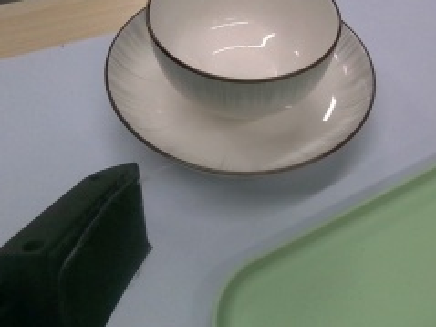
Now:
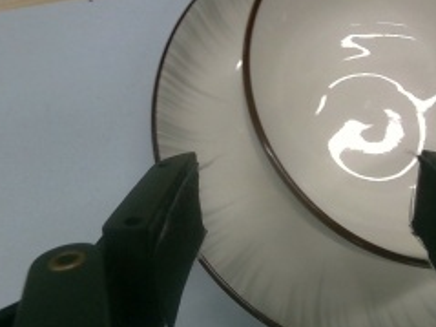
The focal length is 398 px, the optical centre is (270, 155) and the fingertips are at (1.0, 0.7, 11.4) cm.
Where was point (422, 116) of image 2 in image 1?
[262, 53]
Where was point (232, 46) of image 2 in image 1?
[152, 51]
